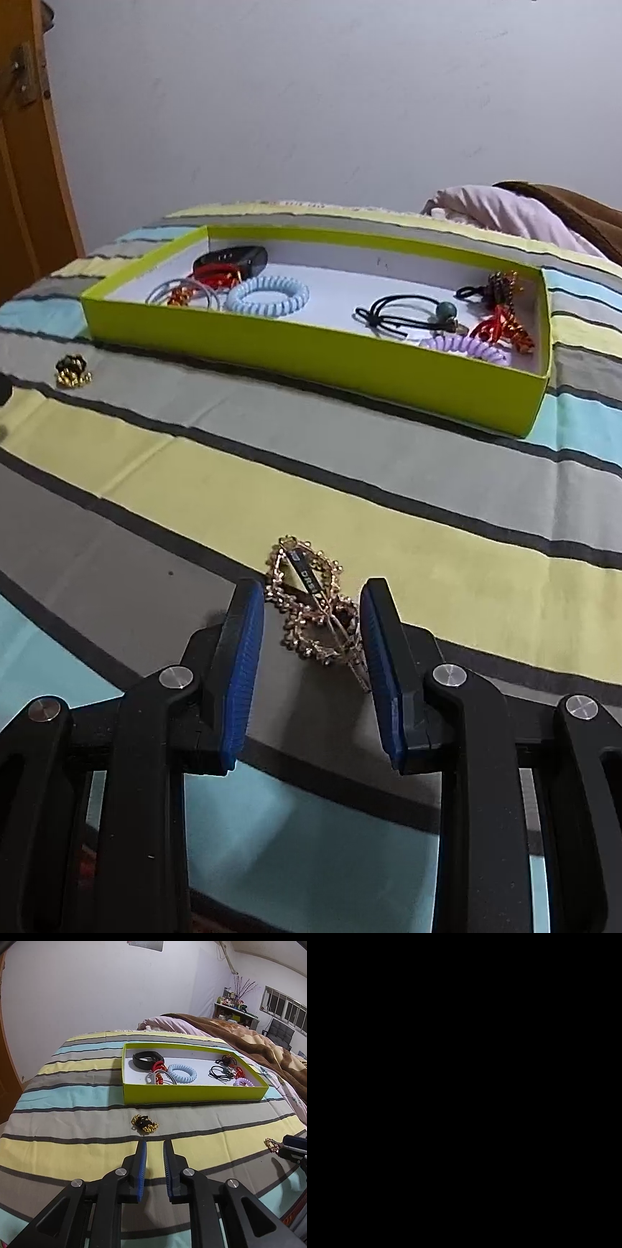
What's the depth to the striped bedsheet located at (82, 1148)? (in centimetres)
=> 14.1 centimeters
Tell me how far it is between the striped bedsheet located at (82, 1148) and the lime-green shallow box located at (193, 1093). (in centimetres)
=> 16.2 centimeters
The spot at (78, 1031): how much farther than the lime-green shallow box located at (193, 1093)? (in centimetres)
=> 85.2 centimeters
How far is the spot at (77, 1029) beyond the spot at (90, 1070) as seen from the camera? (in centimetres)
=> 77.6 centimeters
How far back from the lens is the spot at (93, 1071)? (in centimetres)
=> 25.9 centimeters
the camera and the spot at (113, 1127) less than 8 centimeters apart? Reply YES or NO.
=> NO
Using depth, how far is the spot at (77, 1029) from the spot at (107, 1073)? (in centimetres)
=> 110.2 centimeters
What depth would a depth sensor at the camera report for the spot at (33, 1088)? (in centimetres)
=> 20.6 centimeters
